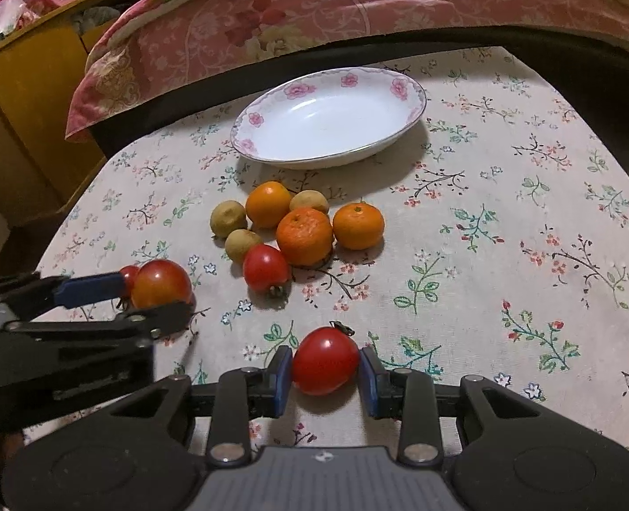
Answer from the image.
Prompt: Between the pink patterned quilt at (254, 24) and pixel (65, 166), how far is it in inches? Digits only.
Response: 27.5

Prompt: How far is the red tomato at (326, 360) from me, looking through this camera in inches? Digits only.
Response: 5.2

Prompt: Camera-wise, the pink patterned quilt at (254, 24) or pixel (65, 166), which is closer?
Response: pink patterned quilt at (254, 24)

